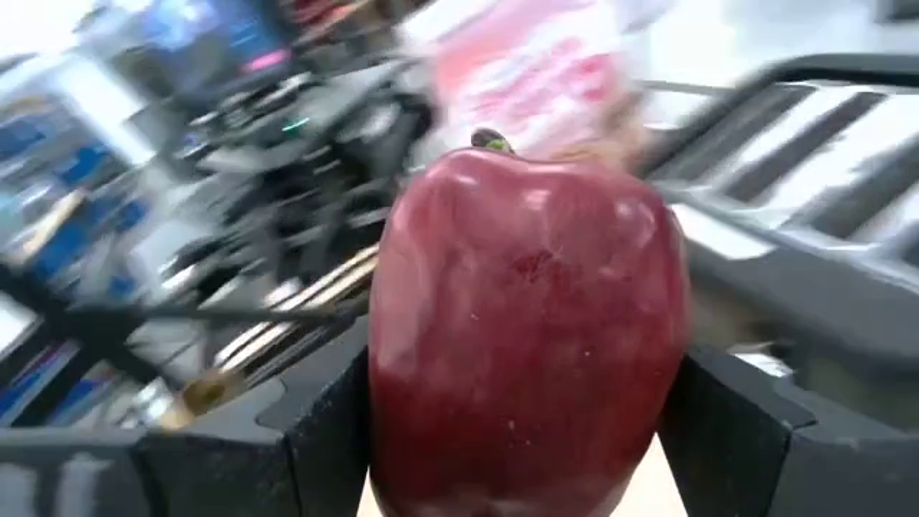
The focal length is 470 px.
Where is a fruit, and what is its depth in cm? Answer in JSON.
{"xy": [527, 299], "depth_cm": 7.2}
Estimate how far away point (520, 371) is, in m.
0.074
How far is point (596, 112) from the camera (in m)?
0.507
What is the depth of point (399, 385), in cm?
7.9
